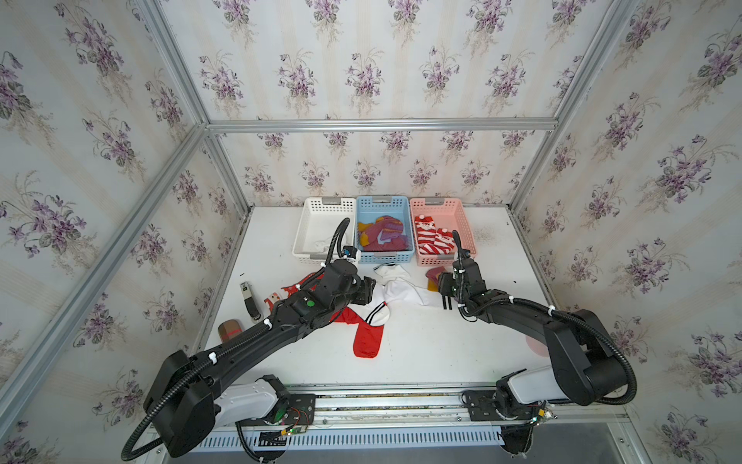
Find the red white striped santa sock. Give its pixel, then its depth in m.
(426, 225), 1.130 m
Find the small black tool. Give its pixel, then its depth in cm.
(245, 290), 92.2 cm
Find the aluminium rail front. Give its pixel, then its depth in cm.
(341, 408), 74.9 cm
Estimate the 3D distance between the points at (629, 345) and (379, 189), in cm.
92.4
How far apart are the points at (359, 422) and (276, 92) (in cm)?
98.6
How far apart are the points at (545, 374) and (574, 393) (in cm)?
8.5
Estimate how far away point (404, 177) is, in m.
1.16
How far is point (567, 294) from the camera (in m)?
0.95
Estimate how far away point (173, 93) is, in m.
0.81
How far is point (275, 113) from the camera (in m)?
0.95
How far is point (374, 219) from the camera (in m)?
1.16
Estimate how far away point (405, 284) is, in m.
0.97
